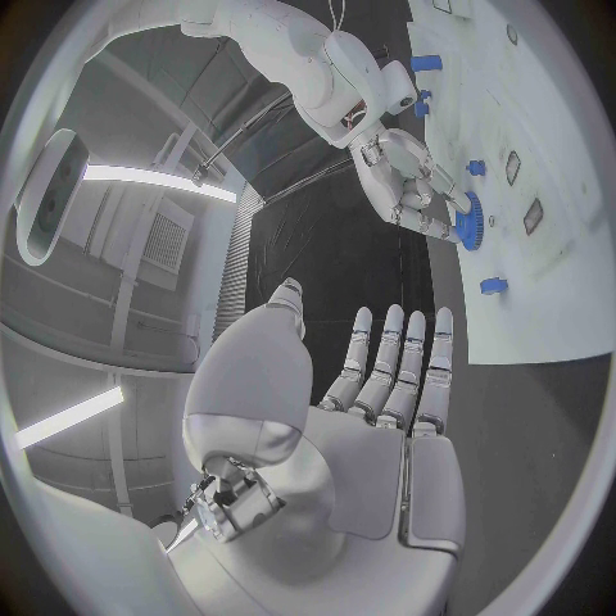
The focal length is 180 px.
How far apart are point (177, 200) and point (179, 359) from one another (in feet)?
5.566

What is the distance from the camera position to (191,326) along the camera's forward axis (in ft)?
6.499

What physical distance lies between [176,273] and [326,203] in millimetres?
2087

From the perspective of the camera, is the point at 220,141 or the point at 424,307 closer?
the point at 424,307

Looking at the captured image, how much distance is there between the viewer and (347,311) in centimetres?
86.5

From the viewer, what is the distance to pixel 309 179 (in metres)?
1.228

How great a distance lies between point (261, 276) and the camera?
1.365 m

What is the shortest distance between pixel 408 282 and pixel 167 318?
8.588 feet

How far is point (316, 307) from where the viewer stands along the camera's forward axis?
0.990 m

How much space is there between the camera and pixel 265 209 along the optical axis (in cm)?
144.7

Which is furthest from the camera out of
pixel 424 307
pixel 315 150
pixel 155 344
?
pixel 155 344

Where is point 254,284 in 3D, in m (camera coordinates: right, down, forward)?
(-0.459, -0.165, 1.409)

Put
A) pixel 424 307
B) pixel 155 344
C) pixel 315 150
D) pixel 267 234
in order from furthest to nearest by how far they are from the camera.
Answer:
pixel 155 344
pixel 267 234
pixel 315 150
pixel 424 307

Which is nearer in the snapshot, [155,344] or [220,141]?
[220,141]

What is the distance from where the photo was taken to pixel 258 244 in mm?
1439

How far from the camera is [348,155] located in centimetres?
107.0

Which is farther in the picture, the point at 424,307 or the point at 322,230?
the point at 322,230

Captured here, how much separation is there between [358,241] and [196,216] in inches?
89.85

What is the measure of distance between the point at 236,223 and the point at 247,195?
0.277 metres

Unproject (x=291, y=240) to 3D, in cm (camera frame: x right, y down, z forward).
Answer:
(-12.7, -38.3, 118.6)

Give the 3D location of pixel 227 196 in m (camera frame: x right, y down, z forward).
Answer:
(-0.949, -1.036, 1.746)

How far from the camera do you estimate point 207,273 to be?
6.639 feet

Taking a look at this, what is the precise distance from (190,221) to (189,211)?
0.428 ft
